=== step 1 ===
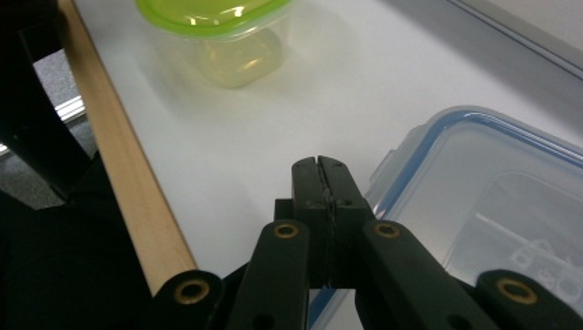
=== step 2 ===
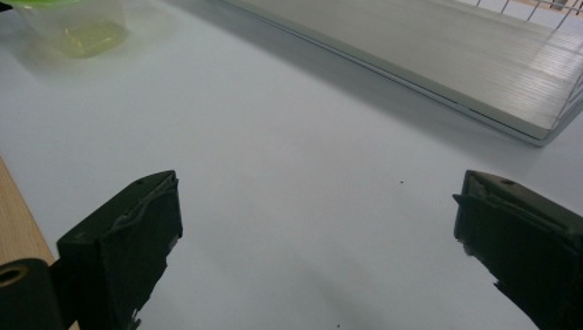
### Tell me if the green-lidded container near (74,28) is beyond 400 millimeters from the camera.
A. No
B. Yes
A

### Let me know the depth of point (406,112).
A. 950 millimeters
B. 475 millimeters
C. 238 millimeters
C

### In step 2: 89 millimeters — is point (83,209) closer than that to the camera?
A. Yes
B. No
B

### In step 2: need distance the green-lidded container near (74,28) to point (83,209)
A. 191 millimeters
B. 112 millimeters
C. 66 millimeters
A

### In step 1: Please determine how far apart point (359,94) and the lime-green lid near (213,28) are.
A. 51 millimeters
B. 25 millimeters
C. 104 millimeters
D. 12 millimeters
C

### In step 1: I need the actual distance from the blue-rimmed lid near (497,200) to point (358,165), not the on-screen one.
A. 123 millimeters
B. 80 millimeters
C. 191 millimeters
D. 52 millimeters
B

